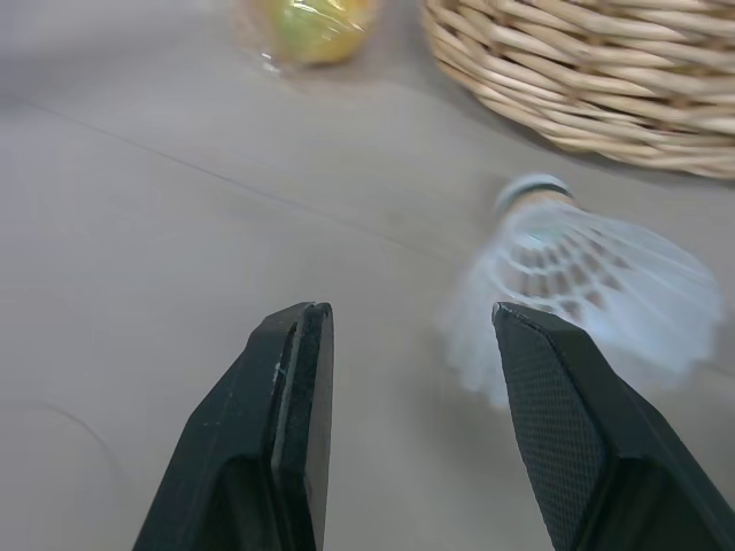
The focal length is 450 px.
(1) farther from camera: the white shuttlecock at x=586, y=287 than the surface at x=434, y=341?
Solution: yes
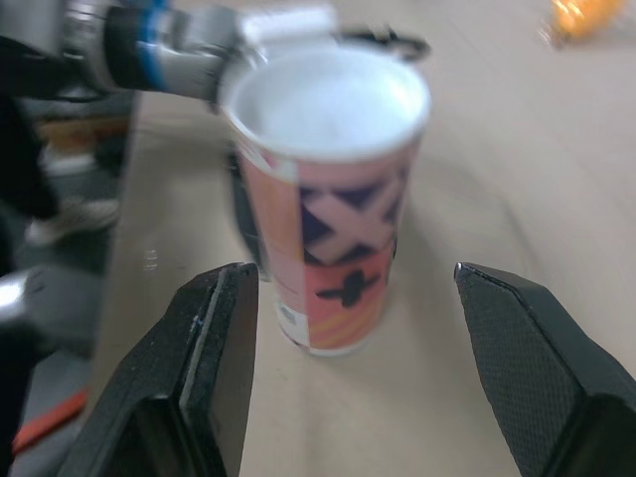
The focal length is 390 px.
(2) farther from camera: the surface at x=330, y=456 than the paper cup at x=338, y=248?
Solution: yes
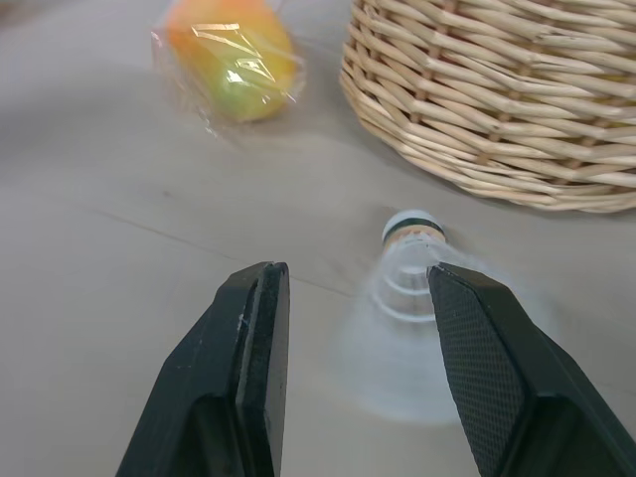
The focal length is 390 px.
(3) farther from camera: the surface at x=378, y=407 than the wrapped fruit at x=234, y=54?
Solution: no
